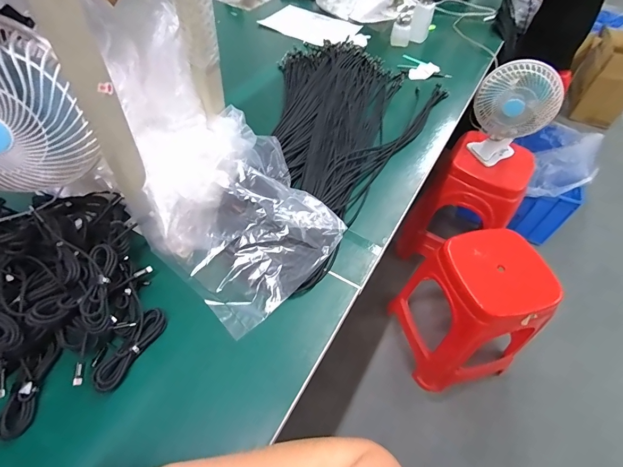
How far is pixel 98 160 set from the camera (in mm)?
483

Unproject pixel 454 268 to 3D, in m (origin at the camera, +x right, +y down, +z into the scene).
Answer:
(0.398, 0.097, 0.965)

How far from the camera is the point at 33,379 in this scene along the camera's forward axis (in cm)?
41.7

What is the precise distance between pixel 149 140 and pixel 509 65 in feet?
3.163

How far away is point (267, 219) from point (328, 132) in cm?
30.4

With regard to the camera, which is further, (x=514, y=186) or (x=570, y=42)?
(x=570, y=42)

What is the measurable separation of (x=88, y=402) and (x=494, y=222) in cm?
119.8

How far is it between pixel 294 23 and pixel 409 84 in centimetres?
46.0

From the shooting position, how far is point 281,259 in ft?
1.690

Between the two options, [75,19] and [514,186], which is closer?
[75,19]

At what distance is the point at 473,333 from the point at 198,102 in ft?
2.932

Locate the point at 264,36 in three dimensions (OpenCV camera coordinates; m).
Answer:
(-0.146, -0.609, 1.069)

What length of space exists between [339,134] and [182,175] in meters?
0.354

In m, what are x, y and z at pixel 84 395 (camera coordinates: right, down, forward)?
(-0.281, 0.200, 0.428)

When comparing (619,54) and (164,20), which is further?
(619,54)

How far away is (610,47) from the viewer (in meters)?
2.031

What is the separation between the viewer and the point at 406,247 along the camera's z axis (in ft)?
4.403

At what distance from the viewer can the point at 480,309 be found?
895mm

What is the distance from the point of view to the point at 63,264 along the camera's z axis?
1.473 ft

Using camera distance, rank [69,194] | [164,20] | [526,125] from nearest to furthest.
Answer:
[164,20] → [69,194] → [526,125]

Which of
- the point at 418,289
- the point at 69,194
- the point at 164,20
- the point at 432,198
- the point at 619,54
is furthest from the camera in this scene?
the point at 619,54

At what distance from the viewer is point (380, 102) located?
86.4cm

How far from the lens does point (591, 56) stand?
2.112m
